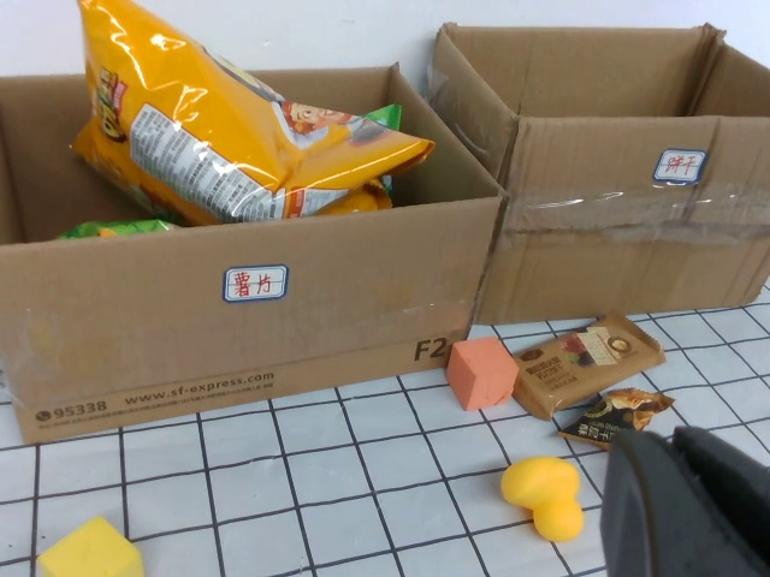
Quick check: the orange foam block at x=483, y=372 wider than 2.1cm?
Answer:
Yes.
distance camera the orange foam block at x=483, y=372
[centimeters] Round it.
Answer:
51cm.
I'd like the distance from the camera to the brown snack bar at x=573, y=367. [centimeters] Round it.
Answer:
55cm.
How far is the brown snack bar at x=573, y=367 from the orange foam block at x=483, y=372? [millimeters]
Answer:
84mm.
